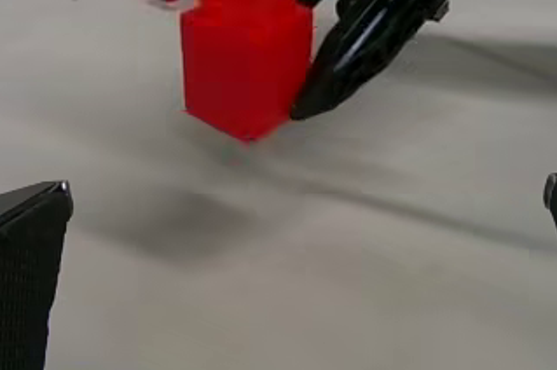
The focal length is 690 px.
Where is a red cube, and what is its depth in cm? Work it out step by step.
Position in the image: (243, 39)
Edges: (184, 61), (309, 61)
Size in pixels = 309 - 184 = 125 px
Actual size: about 4.2 cm
Distance from the camera = focal length * actual size / size in pixels = 690 * 4.2 / 125 = 23.2 cm
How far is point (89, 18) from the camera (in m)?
0.439
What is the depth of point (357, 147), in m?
0.301
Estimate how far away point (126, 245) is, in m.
0.256
